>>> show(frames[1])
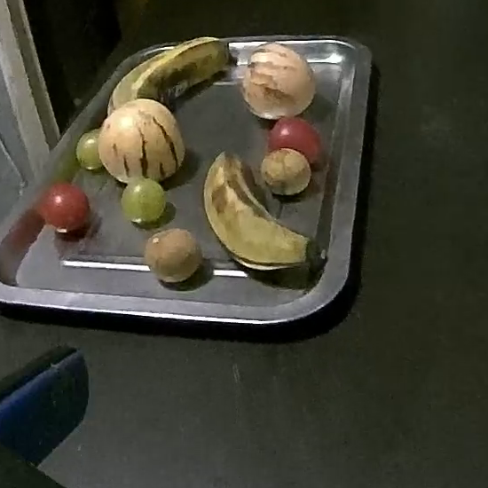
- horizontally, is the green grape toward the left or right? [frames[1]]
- left
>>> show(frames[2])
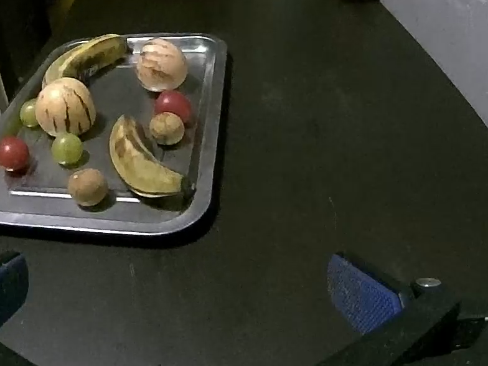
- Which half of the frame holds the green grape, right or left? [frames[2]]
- left
